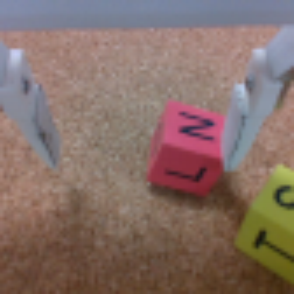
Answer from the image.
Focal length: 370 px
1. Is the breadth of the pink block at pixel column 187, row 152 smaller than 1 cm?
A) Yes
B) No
B)
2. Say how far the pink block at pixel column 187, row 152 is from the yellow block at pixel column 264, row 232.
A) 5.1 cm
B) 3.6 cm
A)
